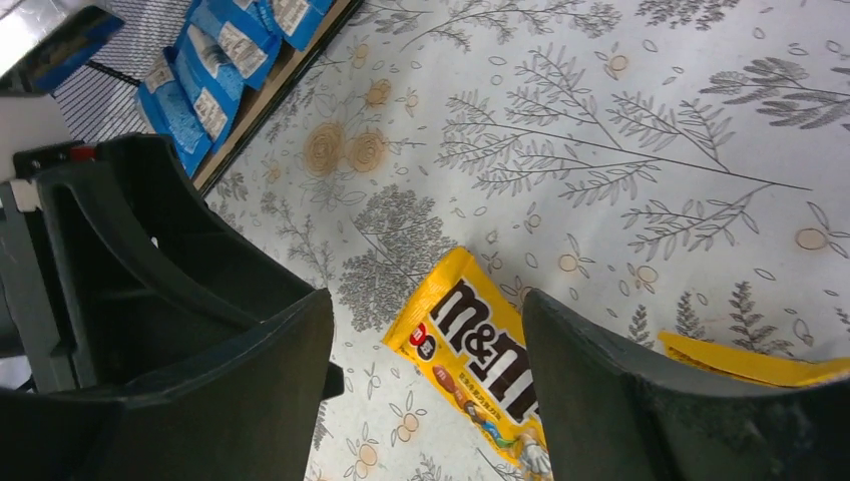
How far is the yellow candy bag at pixel column 455, row 330 in front of your fingers, counting only the direction they point, in millimeters?
18mm
What forward advance puts the fingertips level with the blue bag at pixel column 163, row 105, in millimeters?
234mm
I need to line up with the yellow candy bag at pixel column 455, row 330. How far sideways, in millimeters?
Right by 13mm
What side-to-side motion aligns the claw with the blue bag at pixel column 163, row 105, in millimeters?
Left by 218mm
